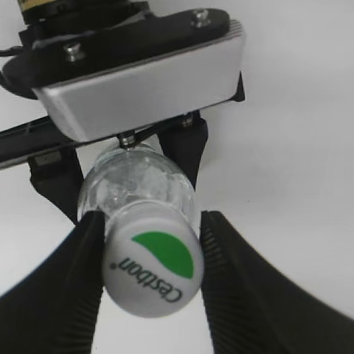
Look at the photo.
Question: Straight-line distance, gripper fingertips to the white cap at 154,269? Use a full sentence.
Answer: The white cap at 154,269 lies roughly 0.015 metres from the fingertips.

